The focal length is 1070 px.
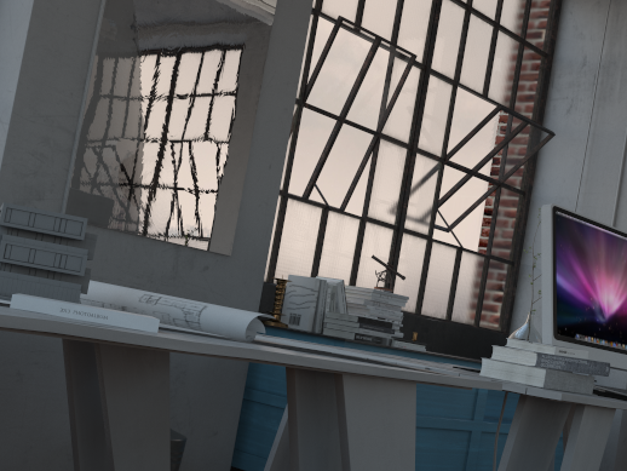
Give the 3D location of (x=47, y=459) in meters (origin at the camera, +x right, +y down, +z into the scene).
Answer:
(-0.96, 0.81, 3.90)

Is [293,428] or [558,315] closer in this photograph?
[293,428]

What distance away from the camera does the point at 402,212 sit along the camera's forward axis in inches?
230

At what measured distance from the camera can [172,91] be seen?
4.18 meters

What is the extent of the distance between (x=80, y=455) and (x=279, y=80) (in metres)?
2.34

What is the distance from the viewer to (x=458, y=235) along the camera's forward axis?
36.9 meters

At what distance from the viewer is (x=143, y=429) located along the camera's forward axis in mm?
2632

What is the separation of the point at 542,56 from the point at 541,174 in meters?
0.76

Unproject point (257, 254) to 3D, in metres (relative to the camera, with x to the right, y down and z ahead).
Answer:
(-0.24, 0.08, 4.61)

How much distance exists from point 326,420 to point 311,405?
0.07 meters

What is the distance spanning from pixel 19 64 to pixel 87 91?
0.91 feet

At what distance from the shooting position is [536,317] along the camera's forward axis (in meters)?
6.61

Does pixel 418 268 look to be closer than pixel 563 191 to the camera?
Yes

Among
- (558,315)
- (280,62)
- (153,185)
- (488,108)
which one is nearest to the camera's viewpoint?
(558,315)

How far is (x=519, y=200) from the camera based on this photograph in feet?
22.2

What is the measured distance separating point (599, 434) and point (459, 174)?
363 cm

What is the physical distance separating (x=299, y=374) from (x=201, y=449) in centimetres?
246

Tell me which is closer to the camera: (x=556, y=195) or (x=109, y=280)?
(x=109, y=280)

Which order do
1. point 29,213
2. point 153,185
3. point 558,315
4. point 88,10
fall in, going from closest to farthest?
1. point 29,213
2. point 558,315
3. point 88,10
4. point 153,185

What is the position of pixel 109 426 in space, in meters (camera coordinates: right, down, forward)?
(-0.49, 0.46, 2.56)

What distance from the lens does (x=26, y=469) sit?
383 centimetres

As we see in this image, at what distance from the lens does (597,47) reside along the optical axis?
263 inches

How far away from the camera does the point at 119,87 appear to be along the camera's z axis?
3.99m
